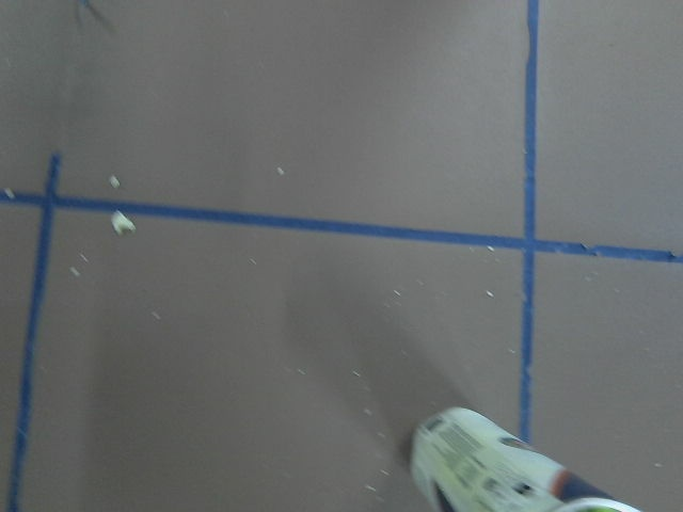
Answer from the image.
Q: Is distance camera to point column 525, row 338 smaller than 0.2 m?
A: No
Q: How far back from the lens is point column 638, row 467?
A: The camera is 0.410 m from point column 638, row 467.
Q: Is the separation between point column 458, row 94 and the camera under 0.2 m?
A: No
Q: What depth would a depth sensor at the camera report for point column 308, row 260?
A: Point column 308, row 260 sits about 0.412 m away.
